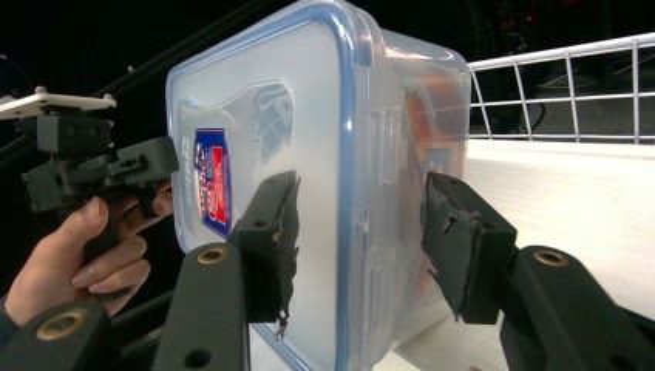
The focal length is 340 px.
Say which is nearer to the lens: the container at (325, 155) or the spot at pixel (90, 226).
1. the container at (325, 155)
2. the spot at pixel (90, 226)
1
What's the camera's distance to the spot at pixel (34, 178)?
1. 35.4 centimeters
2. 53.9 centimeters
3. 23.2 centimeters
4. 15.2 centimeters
3
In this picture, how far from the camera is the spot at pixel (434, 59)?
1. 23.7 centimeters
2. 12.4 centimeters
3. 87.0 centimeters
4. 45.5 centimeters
2
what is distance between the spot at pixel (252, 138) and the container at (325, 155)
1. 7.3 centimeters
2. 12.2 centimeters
1
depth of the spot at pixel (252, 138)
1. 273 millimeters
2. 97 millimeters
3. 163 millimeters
3
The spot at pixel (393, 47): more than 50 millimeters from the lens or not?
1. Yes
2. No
1
